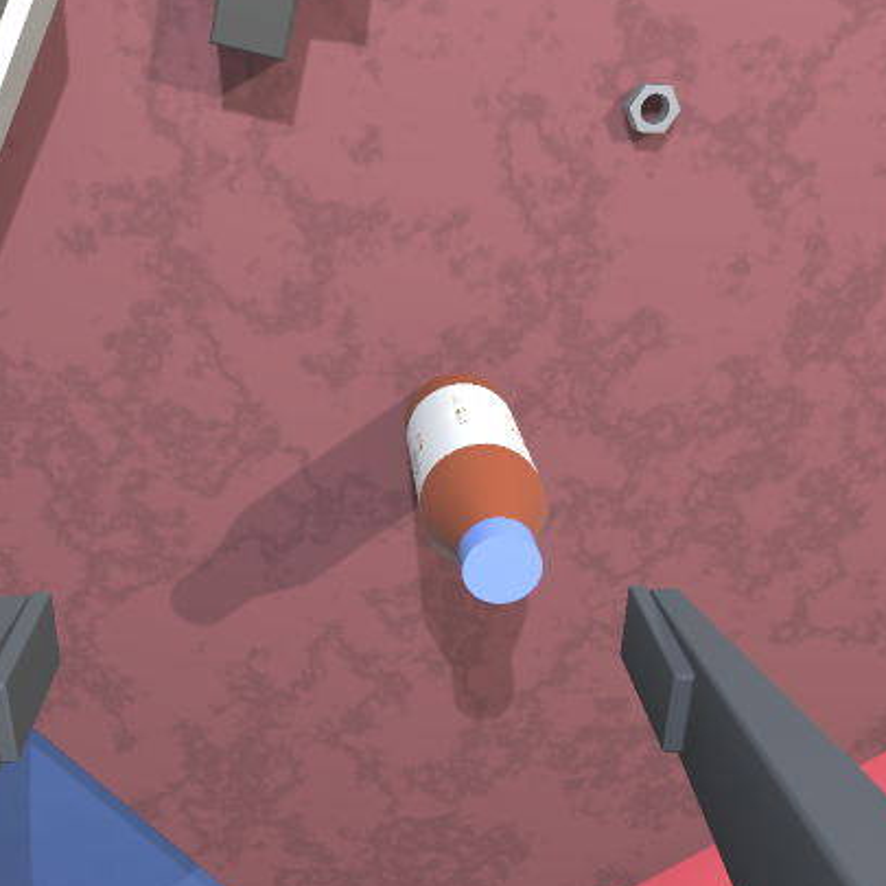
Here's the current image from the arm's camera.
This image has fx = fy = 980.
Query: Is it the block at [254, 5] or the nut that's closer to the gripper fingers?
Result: block
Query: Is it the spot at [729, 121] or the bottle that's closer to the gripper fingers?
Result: bottle
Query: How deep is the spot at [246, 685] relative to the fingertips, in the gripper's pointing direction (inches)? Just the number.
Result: 13.6
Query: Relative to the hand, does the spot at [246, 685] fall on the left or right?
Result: left
